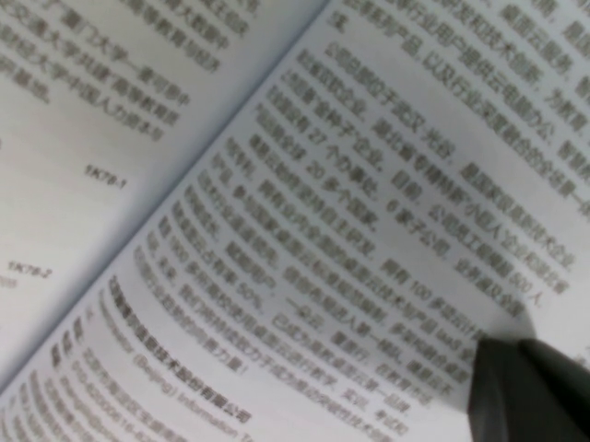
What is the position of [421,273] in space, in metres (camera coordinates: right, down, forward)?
(0.028, 0.009, 0.122)

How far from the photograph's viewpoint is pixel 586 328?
11.9 centimetres

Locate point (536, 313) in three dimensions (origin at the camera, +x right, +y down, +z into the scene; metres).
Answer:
(0.051, 0.017, 0.120)

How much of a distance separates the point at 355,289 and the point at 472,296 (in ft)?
0.082

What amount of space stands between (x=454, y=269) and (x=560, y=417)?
43 mm

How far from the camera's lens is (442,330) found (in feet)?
0.397

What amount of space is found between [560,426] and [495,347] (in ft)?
0.099

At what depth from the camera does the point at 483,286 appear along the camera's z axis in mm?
120

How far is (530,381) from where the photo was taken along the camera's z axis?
3.74 inches

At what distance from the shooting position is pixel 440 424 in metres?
0.119

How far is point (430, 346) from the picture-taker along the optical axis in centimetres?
12.1

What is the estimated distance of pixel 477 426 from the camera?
4.49 inches

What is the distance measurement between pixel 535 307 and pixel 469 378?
20mm

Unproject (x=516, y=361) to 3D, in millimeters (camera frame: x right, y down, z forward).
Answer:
(41, 23, 103)

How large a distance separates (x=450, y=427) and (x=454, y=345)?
1.7 centimetres

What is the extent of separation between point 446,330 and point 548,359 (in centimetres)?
2.2

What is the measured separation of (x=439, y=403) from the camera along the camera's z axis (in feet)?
0.394

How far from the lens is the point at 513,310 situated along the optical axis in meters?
0.120
